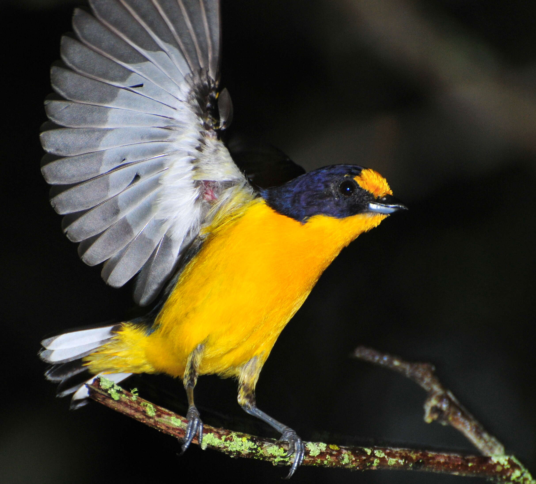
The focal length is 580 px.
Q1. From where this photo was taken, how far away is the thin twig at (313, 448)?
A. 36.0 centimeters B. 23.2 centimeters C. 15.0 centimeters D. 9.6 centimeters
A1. C.

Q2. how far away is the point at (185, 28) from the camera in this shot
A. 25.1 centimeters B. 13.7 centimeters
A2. B.

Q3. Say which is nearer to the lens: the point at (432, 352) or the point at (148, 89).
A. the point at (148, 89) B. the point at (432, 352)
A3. A.

